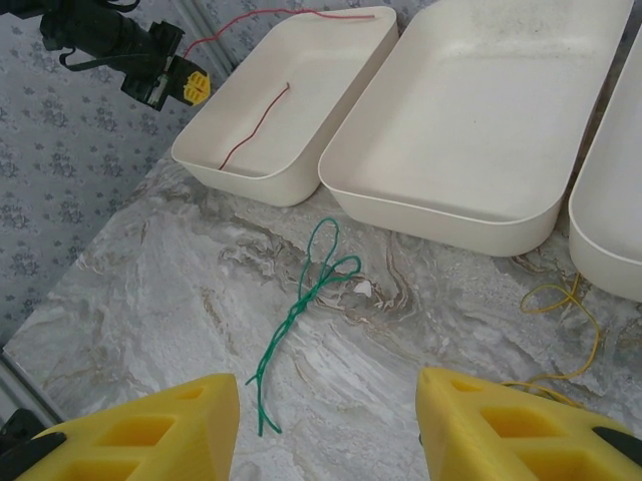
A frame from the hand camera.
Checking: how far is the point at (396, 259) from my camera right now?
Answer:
Around 43.7 centimeters
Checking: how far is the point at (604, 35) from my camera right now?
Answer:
Around 46.6 centimeters
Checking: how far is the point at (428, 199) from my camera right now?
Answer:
Around 46.0 centimeters
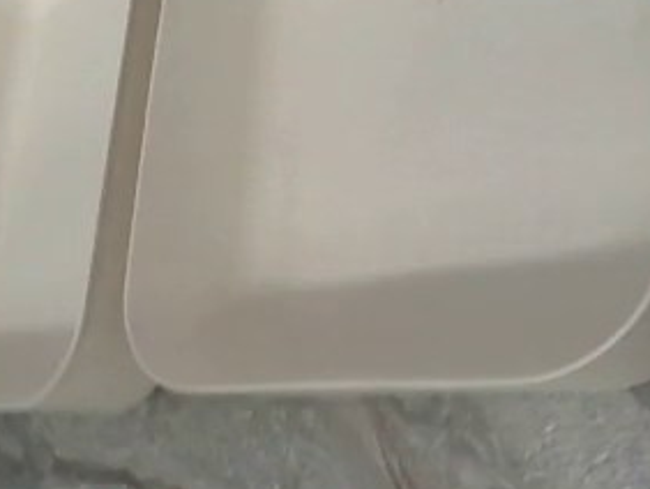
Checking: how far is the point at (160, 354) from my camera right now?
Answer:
Around 40.5 centimeters
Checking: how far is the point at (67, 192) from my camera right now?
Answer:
Around 61.0 centimeters
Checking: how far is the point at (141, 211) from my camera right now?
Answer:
Around 42.6 centimeters
